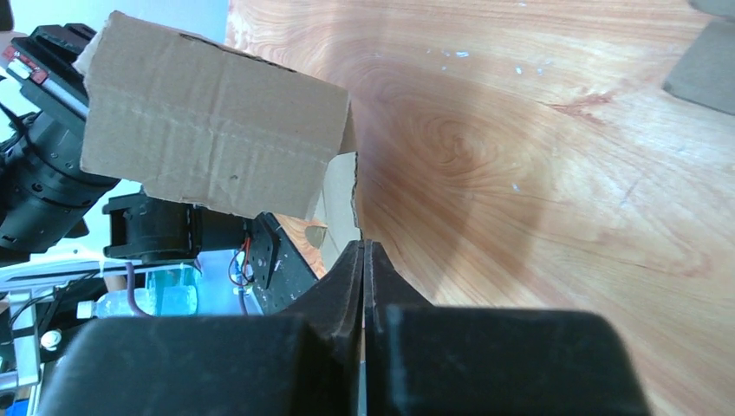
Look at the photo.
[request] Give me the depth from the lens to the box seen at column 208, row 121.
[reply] roughly 13 cm
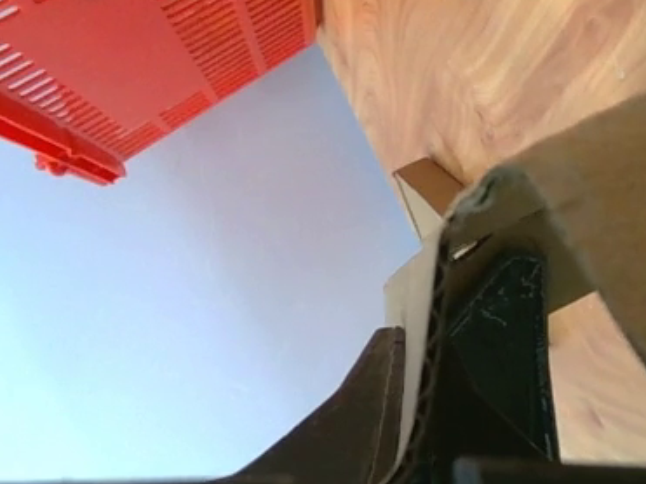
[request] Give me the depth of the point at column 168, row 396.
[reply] roughly 80 cm
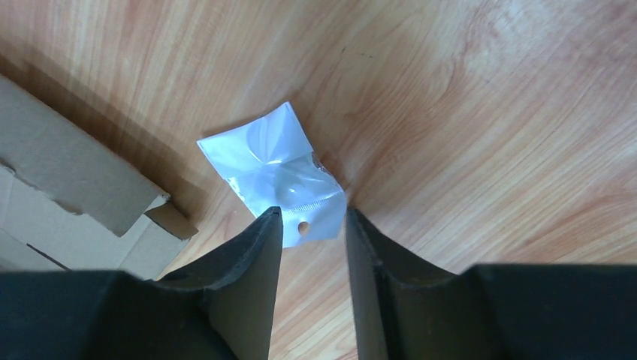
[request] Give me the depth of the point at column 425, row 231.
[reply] roughly 15 cm
